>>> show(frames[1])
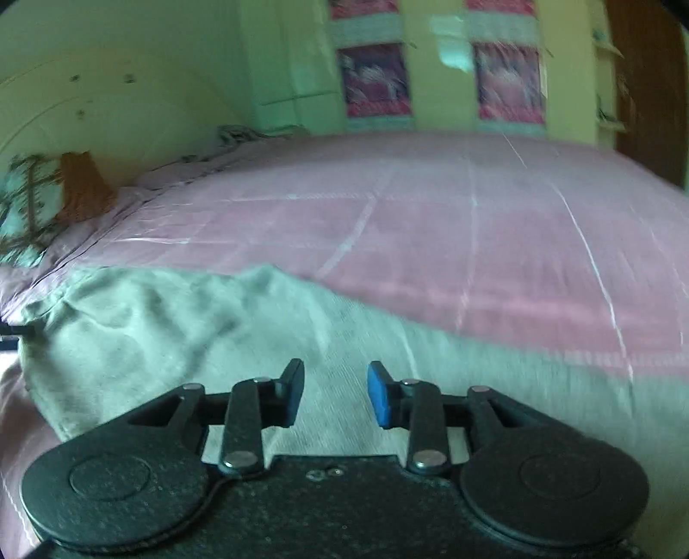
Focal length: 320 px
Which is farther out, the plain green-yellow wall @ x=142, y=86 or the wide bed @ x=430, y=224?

the plain green-yellow wall

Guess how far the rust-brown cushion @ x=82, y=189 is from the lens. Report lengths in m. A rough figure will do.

0.68 m

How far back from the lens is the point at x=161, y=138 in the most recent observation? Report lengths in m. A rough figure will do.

1.16 m

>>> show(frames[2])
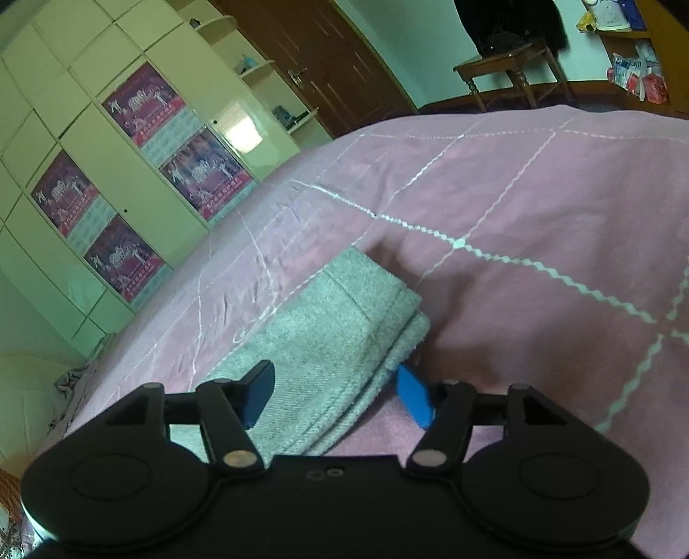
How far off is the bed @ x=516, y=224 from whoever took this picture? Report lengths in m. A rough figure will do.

0.18 m

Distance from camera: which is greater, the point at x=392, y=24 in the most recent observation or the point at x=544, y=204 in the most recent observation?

the point at x=392, y=24 in the most recent observation

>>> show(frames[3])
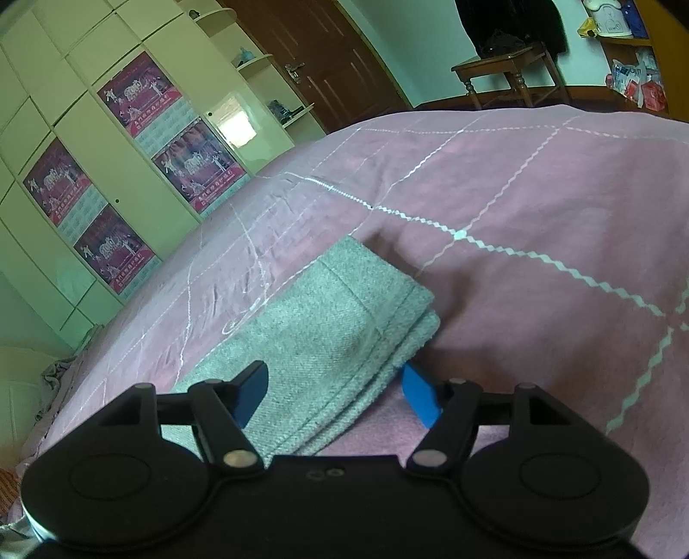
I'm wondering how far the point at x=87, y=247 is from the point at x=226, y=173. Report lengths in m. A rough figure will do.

1.01 m

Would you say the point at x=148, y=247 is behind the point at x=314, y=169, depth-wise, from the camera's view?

yes

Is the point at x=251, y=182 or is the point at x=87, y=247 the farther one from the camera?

the point at x=87, y=247

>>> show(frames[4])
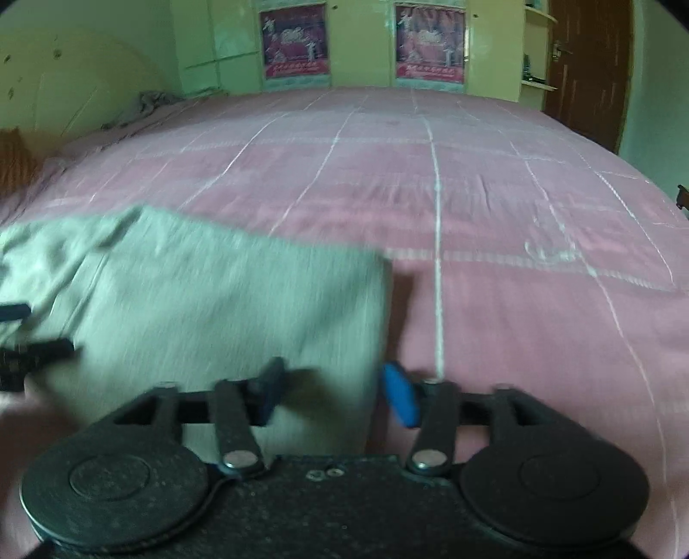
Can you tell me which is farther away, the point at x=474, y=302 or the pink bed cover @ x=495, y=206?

the pink bed cover @ x=495, y=206

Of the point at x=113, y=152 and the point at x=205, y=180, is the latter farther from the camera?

no

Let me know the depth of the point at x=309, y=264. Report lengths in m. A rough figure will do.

0.20 m

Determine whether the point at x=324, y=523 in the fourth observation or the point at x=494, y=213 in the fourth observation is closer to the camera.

the point at x=324, y=523 in the fourth observation

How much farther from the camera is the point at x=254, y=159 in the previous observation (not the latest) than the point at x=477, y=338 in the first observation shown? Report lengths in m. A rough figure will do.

1.59 m

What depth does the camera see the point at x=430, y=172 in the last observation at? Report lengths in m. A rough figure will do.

0.37 m

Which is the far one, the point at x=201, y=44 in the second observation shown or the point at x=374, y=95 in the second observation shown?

the point at x=374, y=95 in the second observation shown

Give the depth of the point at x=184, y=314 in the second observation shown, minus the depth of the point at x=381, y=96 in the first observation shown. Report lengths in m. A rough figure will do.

-0.99 m

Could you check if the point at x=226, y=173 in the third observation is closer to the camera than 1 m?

no

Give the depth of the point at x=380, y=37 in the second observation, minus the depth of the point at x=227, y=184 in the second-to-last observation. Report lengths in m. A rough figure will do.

0.33 m

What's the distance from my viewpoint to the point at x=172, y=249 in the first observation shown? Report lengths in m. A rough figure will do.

0.48 m

